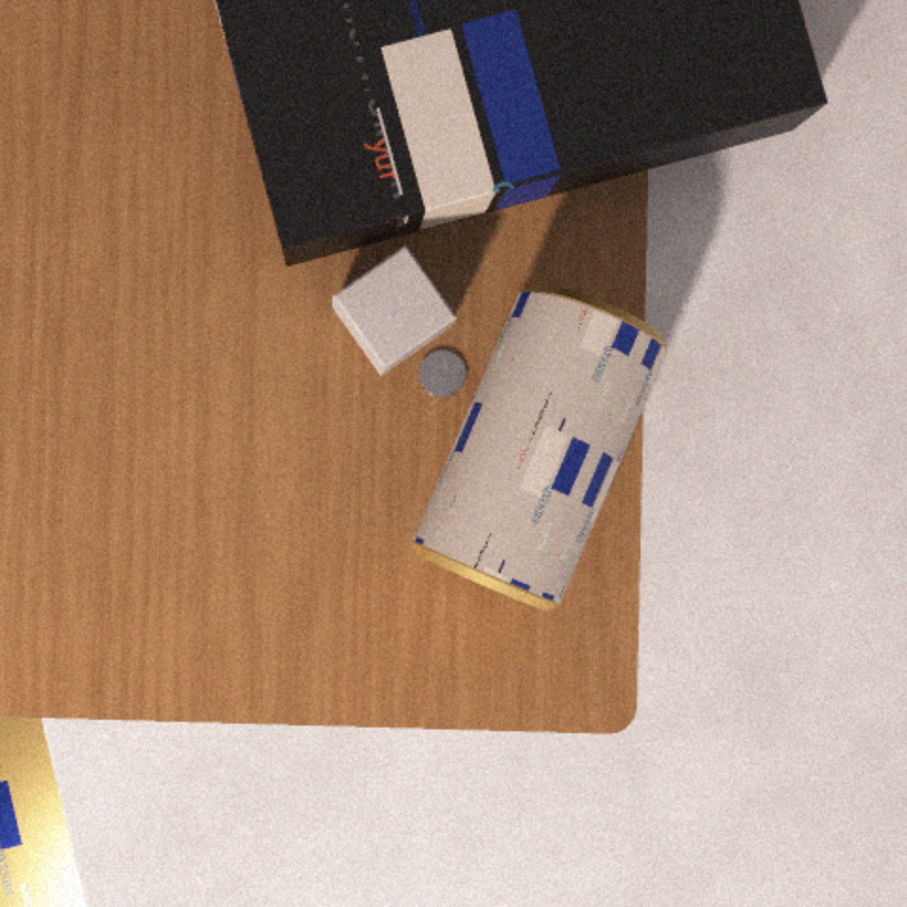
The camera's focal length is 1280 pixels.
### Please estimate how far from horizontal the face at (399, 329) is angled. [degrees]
0 deg

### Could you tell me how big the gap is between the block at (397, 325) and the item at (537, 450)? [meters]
0.020 m

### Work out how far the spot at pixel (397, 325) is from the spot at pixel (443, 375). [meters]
0.045 m

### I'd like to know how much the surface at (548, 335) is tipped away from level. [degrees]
32 deg

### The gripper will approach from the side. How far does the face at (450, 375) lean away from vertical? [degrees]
90 deg

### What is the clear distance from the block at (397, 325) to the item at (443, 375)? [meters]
0.004 m

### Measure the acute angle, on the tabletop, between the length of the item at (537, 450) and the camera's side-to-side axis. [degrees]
67 deg

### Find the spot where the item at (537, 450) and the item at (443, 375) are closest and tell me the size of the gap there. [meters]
0.016 m

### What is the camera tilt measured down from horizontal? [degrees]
84 deg

